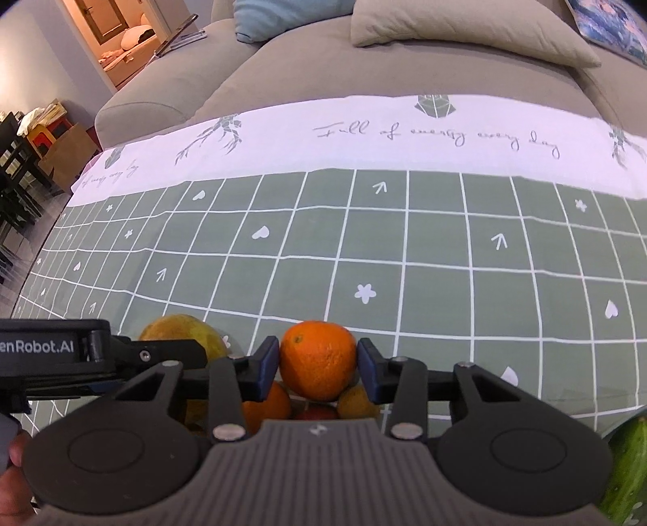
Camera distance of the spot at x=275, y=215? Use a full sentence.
The range from the camera to the spot at x=275, y=215 is 10.2 in.
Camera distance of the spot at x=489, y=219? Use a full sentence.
The range from the camera to the spot at x=489, y=219 is 8.0 in.
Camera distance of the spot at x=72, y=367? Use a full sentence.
The range from the camera to the spot at x=72, y=367 is 2.9 in.
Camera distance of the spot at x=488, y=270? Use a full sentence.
The range from the camera to the spot at x=488, y=270 is 7.3 in.
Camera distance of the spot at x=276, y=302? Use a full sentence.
The range from the camera to the spot at x=276, y=302 is 8.4 in.
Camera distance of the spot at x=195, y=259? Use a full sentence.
The range from the camera to the spot at x=195, y=259 is 10.0 in.
